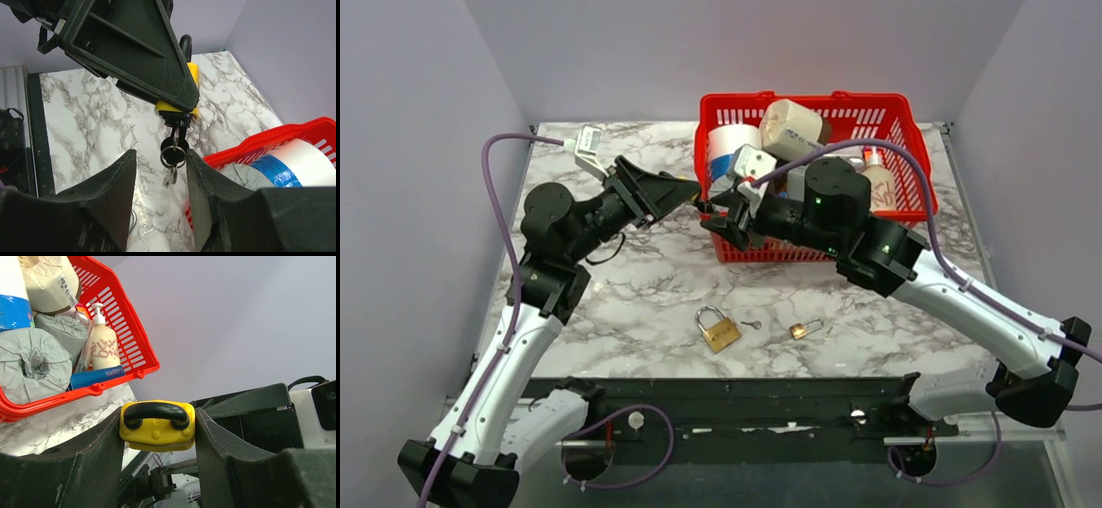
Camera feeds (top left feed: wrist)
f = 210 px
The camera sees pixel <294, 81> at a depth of 25 in.
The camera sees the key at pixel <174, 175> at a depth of 6 in.
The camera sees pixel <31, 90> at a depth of 23 in.
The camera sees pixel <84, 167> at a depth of 20 in.
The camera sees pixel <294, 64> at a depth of 25 in.
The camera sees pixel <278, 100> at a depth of 28 in.
